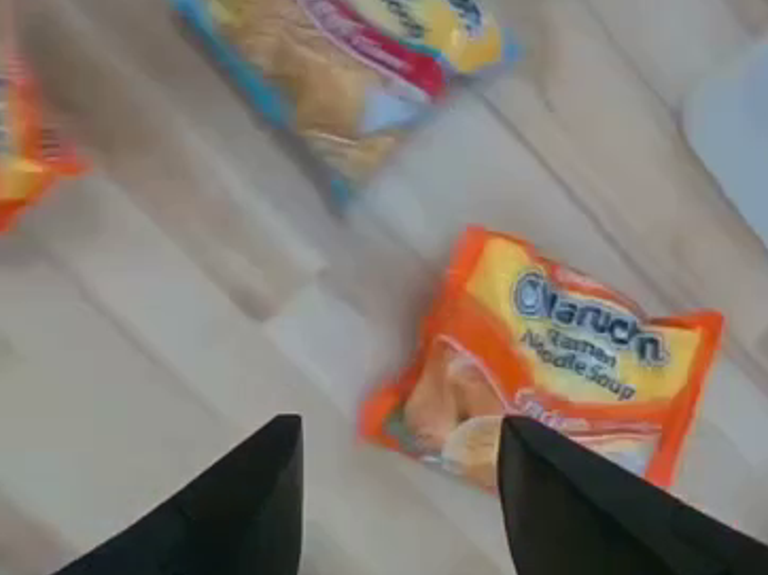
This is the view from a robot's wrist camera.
Q: Tell me whether the orange-red Maruchan noodle packet @ 546,349 sits left of the fingers. Return a boolean.
A: false
Q: Along the hand's up/down axis, how far is the Beef packet @ 346,28 from the gripper's pointing line in centimeters? Just the number. Count down as positive.
A: -7.3
Q: How far forward, along the gripper's axis, is the orange-red Maruchan noodle packet @ 546,349 from the tips of the jaws in centimeters? Just the number.
A: 18.6
Q: Along the approach axis only, how far from the fingertips to the Beef packet @ 346,28 in centimeters? Just the number.
A: 22.7
